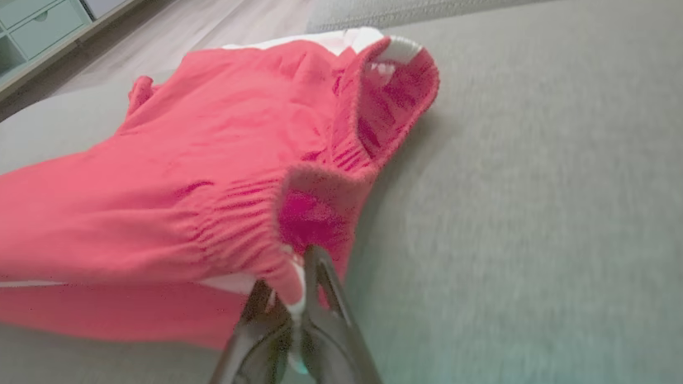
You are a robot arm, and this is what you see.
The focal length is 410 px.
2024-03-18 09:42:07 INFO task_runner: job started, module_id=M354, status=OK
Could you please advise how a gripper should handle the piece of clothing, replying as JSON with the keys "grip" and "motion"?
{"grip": "pinch the fabric edge firmly but gently", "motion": "lift slowly to avoid snagging or stretching it"}

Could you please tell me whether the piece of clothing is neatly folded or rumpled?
Rumpled

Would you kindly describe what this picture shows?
A dark gripper is at the edge of a rumpled pinkish-red garment with white parts, which lies on a grey fabric surface, with a drawer unit in the background.

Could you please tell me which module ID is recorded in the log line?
M354

Kindly provide the distance between the low cabinet at x=12, y=30 and the spot at pixel x=680, y=208.
240.1 centimetres

